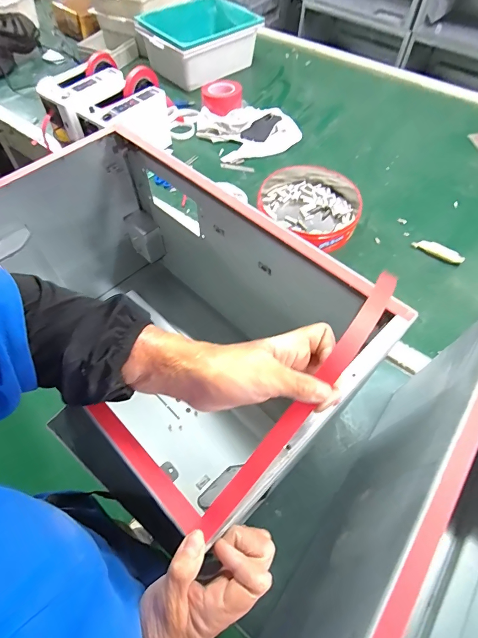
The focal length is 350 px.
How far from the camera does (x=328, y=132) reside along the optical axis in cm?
108.6

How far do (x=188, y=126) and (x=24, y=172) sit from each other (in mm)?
709

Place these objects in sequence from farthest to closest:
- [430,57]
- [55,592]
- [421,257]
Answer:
[430,57] > [421,257] > [55,592]

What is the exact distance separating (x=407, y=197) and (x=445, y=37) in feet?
2.751

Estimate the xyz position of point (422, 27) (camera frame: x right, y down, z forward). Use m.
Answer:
(0.652, -1.034, 1.351)

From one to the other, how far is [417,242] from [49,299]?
827mm

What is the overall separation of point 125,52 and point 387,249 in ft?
3.881

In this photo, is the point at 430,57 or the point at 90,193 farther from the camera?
the point at 430,57

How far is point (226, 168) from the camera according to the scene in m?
1.015

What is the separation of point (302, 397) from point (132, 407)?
45.3 cm

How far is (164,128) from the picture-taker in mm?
1069

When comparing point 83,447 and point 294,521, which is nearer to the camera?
point 294,521

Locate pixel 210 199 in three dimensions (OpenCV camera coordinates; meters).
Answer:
(-0.042, -0.170, 0.515)

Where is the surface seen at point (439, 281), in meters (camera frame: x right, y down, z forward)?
(0.433, -0.077, 0.790)

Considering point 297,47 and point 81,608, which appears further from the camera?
point 297,47

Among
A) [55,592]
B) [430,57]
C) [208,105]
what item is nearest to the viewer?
[55,592]

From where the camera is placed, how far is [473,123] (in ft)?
3.520

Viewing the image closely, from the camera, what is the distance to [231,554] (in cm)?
24.4

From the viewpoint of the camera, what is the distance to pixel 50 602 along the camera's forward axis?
0.666 feet

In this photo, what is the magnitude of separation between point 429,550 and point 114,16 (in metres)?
1.755

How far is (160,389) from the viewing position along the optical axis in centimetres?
27.1

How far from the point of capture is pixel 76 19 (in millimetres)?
1351

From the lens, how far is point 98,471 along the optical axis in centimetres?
57.7
